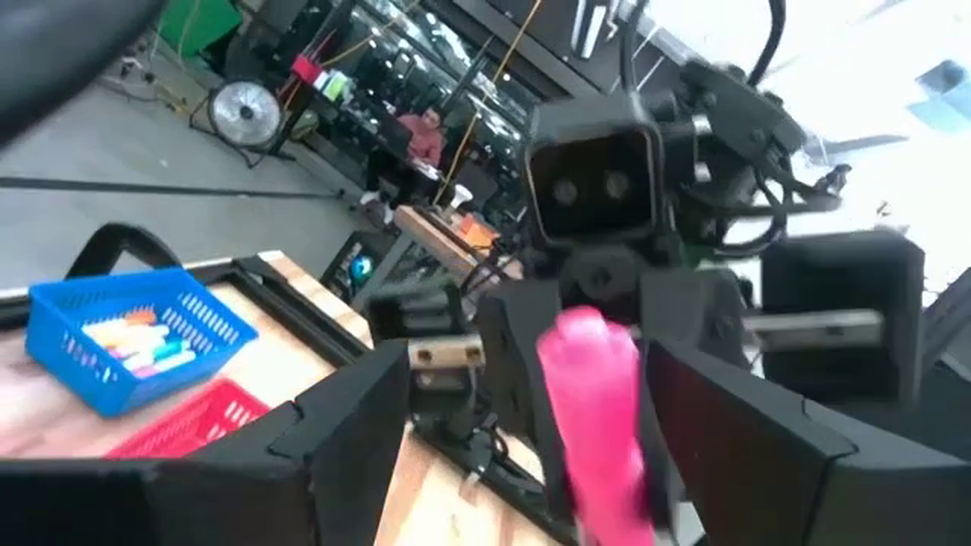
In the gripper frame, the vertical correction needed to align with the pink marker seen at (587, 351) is 0.011 m up.
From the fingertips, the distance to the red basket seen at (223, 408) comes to 0.393 m.
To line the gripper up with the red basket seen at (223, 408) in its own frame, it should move 0.235 m left and 0.189 m down.
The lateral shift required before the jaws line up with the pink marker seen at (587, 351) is 0.009 m right.
